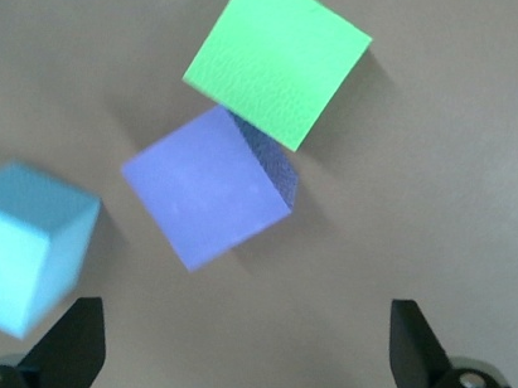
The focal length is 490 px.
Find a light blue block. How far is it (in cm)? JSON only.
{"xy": [11, 232], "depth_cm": 24.2}
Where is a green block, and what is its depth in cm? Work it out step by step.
Position in the image: (277, 54)
Opposite edges: (219, 18), (332, 94)
Apparent span = √((332 - 219)² + (94 - 18)²) = 136 px
Physical span ≈ 5.9 cm
Depth = focal length · physical span / apparent span = 490 · 5.9 / 136 = 21.3 cm
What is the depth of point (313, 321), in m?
0.304
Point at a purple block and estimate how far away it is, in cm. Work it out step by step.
Position in the image: (216, 182)
Opposite edges: (180, 127), (249, 236)
Apparent span = √((249 - 180)² + (236 - 127)²) = 129 px
Physical span ≈ 6.1 cm
Depth = focal length · physical span / apparent span = 490 · 6.1 / 129 = 23.2 cm
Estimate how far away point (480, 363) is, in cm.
30.0
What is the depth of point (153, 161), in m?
0.229
